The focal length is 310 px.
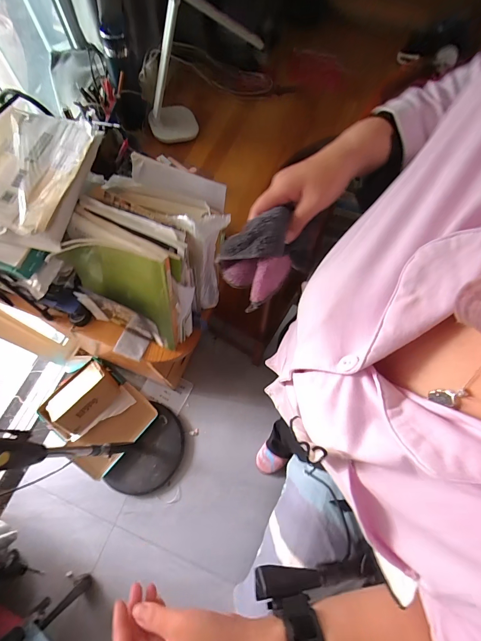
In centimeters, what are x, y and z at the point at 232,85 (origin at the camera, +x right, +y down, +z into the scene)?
(-2.4, -71.2, 95.5)

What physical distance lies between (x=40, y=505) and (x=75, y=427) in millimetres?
378

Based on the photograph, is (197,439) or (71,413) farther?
(197,439)

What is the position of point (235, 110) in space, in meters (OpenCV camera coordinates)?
(-0.014, -0.662, 0.991)

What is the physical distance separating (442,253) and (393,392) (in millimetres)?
97

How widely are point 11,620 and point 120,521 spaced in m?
0.435

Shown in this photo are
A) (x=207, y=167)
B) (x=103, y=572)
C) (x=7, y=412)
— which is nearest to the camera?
(x=207, y=167)

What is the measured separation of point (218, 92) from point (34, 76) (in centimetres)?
73.8

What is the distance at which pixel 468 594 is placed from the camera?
19.4 centimetres

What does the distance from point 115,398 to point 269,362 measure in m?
0.998

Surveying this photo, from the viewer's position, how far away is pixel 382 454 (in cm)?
21.8

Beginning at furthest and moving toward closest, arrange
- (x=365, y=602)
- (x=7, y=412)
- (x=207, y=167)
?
(x=7, y=412) > (x=207, y=167) > (x=365, y=602)

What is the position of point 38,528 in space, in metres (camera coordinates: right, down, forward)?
(-0.826, 0.851, 1.286)

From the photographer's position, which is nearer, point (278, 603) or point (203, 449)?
point (278, 603)

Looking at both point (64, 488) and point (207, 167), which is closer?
point (207, 167)

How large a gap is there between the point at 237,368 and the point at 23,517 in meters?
1.070

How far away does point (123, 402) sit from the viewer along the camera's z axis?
1387mm

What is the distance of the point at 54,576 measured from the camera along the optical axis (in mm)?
1234

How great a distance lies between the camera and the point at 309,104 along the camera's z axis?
1.039m

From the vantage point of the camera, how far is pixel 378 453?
8.66 inches

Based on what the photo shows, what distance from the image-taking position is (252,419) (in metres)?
1.441

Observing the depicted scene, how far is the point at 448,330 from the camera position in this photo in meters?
0.206

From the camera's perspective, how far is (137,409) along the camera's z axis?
141.6 centimetres
